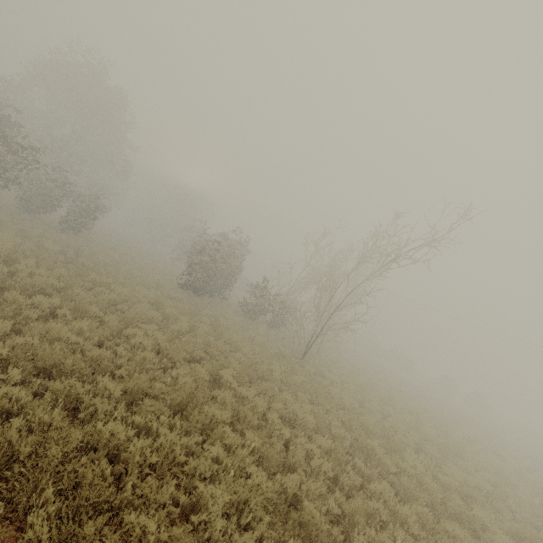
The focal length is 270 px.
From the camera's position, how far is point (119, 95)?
29.4 m

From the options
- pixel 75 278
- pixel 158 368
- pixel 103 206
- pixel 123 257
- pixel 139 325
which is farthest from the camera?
pixel 103 206

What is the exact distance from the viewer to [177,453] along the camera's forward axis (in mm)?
4762

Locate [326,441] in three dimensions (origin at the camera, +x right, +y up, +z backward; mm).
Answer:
(1529, -4753, -7586)

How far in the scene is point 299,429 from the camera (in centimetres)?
816

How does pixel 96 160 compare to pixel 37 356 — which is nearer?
pixel 37 356

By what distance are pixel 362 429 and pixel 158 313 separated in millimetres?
9693

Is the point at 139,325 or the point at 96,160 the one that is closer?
the point at 139,325

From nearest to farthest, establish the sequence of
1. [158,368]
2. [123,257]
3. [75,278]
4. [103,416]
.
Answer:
1. [103,416]
2. [158,368]
3. [75,278]
4. [123,257]

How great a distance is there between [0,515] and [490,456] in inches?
820

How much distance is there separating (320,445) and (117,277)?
13.1 metres

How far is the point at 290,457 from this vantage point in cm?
639

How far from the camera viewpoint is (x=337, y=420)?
33.4ft

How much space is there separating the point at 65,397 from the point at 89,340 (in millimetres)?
2539

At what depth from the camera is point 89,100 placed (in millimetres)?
27891

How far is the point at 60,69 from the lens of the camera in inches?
1018

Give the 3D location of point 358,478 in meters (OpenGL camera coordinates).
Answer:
(2.26, -5.39, -7.06)

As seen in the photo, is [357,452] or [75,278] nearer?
[357,452]

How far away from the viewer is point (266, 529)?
14.1 ft

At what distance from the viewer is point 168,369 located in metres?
8.30

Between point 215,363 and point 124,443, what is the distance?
458 centimetres
